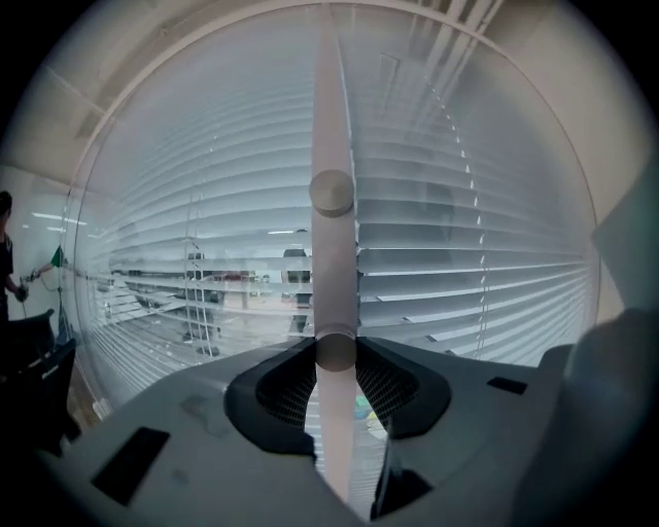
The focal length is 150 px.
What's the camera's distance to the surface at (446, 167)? About 5.1 inches
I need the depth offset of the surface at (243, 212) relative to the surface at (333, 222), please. About 1.2 inches
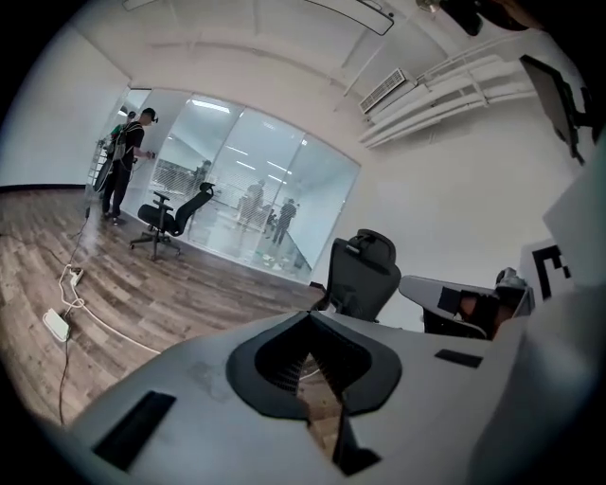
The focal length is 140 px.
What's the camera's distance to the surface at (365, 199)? About 91.4 inches
